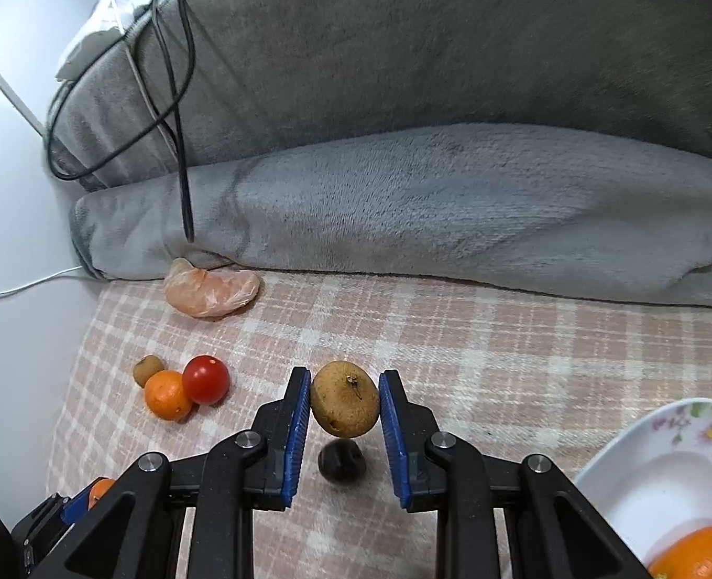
the surface at (x=70, y=309) depth value (centimeters):
29.2
closer to viewer the surface at (x=76, y=372) vs the surface at (x=496, y=220):
surface at (x=496, y=220)
Distance (the surface at (x=380, y=557), the surface at (x=496, y=220)) (centimeters):
17.9
depth reading for the surface at (x=502, y=399) (centimeters):
14.5
